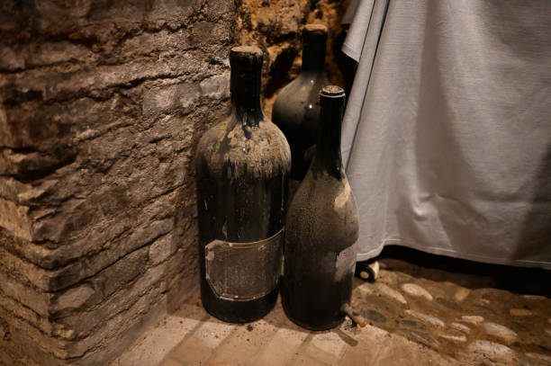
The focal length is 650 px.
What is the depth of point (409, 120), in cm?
130.9
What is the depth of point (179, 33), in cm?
110.6
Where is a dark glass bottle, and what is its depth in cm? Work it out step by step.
Location: (241, 202)
Edge pixels: (239, 321), (247, 49)
Size in pixels = √((247 − 239)² + (321 − 49)²) = 272 px
Actual size ≈ 48.5 cm
Depth = focal length × actual size ÷ size in pixels = 650 × 48.5 ÷ 272 = 115.9 cm
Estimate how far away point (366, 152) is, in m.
1.281
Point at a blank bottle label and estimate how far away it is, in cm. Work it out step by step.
Location: (243, 267)
Edge pixels: (206, 276), (280, 259)
Size in pixels = √((280 − 206)² + (276 − 259)²) = 76 px
Actual size ≈ 13.9 cm
Depth = focal length × actual size ÷ size in pixels = 650 × 13.9 ÷ 76 = 118.9 cm
